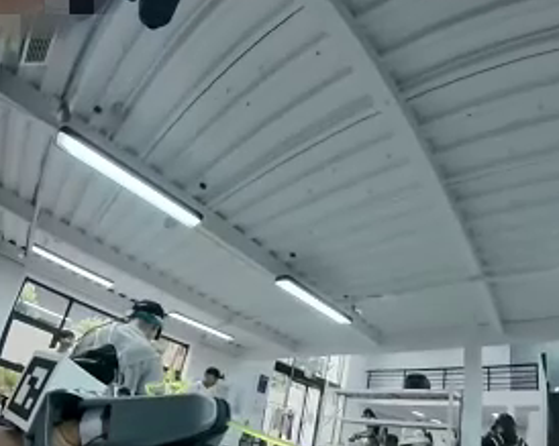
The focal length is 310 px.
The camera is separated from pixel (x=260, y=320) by 191.7 in.
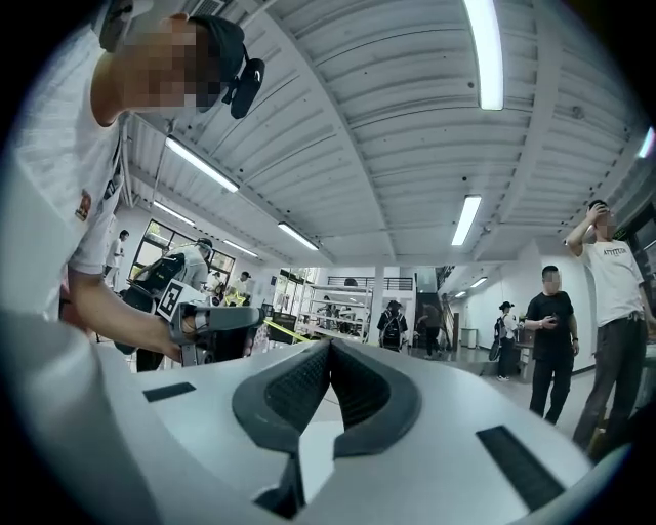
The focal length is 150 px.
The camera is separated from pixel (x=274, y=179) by 87.1 in.
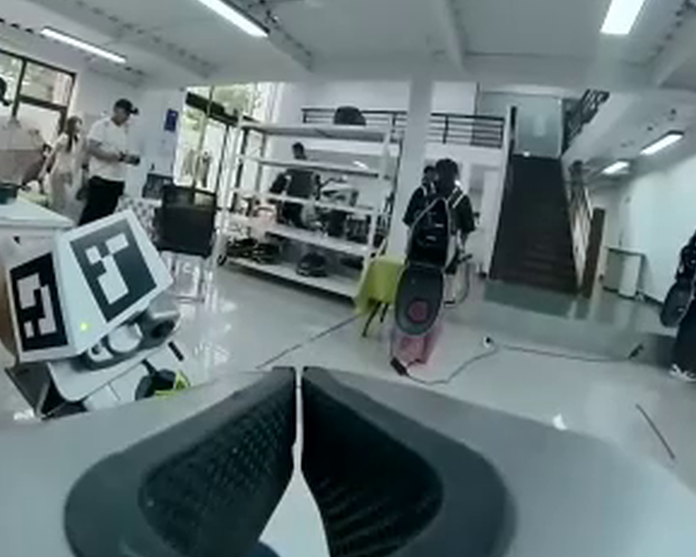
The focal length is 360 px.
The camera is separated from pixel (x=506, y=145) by 185.2 in.
